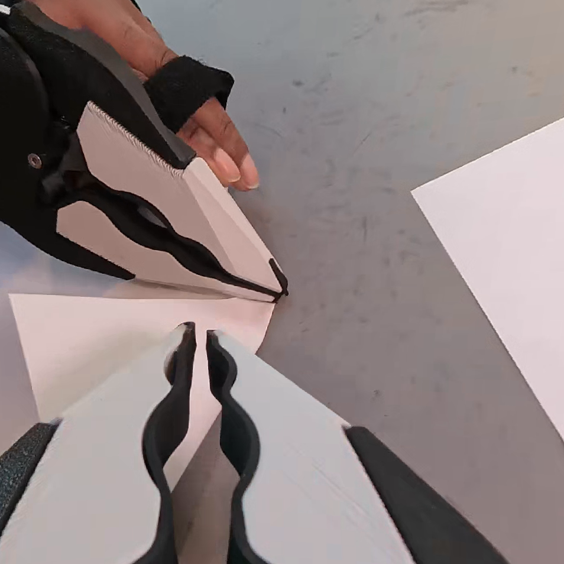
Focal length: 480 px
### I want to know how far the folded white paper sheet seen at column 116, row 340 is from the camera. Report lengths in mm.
~163 mm

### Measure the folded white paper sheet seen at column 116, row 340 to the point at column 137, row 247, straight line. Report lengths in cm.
~5.4 cm

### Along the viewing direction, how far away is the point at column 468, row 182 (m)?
~0.225 m

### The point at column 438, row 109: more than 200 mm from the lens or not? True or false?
true

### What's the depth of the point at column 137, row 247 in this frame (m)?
~0.204 m

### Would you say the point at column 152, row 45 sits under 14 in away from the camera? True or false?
true

